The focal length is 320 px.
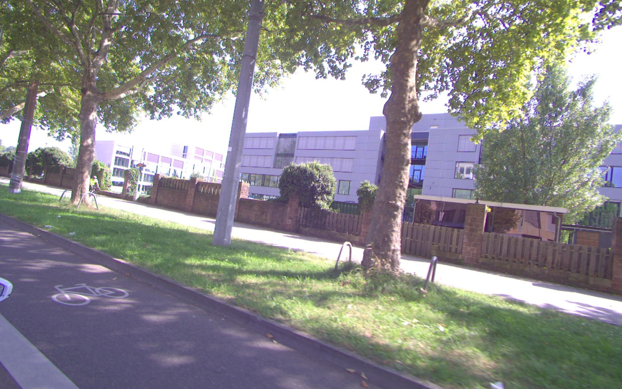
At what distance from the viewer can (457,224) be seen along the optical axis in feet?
48.8

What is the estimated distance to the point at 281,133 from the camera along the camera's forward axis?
65.2 m

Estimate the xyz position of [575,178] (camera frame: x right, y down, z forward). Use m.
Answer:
(18.30, -1.66, 22.23)

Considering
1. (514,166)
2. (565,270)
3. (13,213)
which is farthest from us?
(514,166)

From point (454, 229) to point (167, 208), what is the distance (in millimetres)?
20543

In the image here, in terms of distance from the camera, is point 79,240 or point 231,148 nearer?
point 79,240

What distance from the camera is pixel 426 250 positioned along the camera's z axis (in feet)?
46.9

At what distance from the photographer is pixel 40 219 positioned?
29.0 feet

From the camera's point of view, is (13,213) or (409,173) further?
(13,213)

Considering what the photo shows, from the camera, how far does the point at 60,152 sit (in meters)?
38.8

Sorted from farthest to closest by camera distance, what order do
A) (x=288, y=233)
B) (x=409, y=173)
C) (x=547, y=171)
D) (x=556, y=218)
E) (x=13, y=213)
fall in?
(x=547, y=171) > (x=288, y=233) > (x=556, y=218) > (x=13, y=213) > (x=409, y=173)

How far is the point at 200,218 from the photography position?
19769 millimetres

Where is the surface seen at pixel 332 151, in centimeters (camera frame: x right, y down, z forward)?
(365, -896, 5725)

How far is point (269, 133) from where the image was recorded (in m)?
65.8

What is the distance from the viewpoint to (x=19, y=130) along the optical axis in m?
18.1

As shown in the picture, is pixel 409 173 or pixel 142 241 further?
pixel 142 241

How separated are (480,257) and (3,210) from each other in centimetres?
1675

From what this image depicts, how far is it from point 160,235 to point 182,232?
4.66 feet

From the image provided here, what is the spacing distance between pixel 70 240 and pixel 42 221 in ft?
7.60

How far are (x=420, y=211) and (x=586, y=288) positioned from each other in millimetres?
6776

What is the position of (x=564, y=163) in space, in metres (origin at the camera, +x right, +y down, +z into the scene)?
(17.00, -2.57, 21.55)

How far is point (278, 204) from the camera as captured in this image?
1913 centimetres

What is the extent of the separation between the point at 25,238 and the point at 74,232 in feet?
2.95
